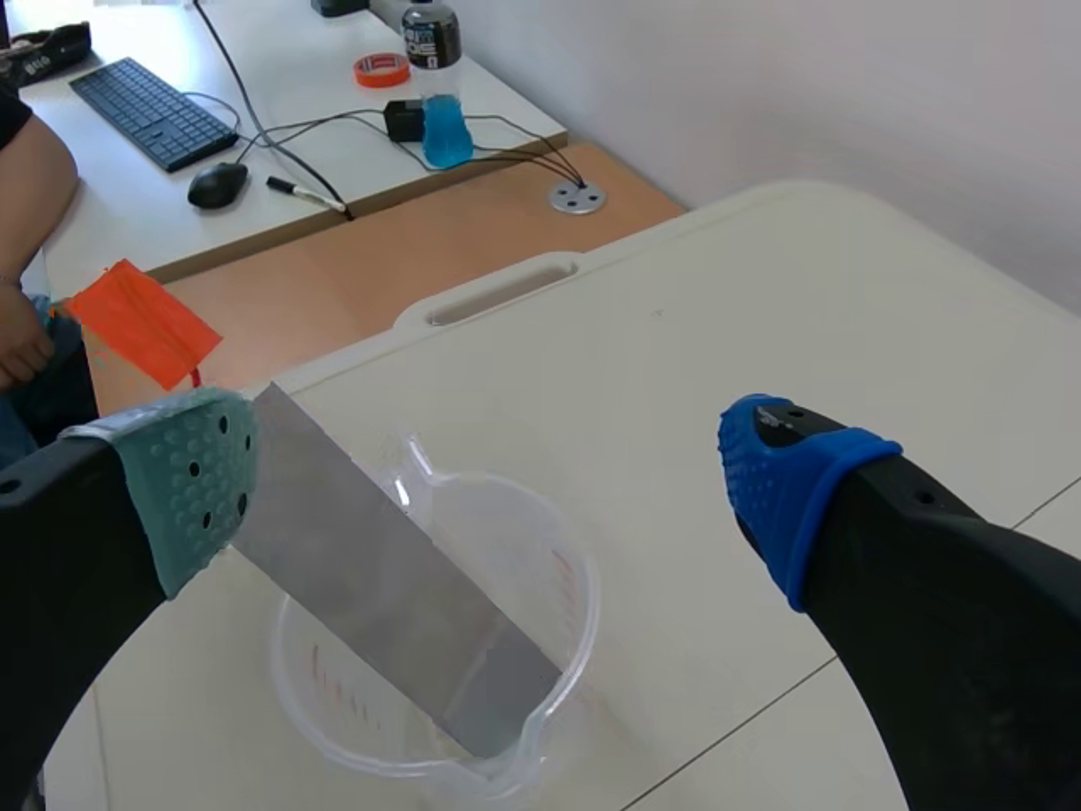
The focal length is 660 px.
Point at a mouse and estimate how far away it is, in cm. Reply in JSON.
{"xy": [215, 186], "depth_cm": 84.7}
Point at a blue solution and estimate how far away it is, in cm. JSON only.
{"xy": [448, 142], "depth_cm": 89.1}
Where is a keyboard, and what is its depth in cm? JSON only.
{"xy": [152, 114], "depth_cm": 99.2}
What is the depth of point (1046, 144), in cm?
47.6
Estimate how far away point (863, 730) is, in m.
0.246
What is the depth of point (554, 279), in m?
0.426
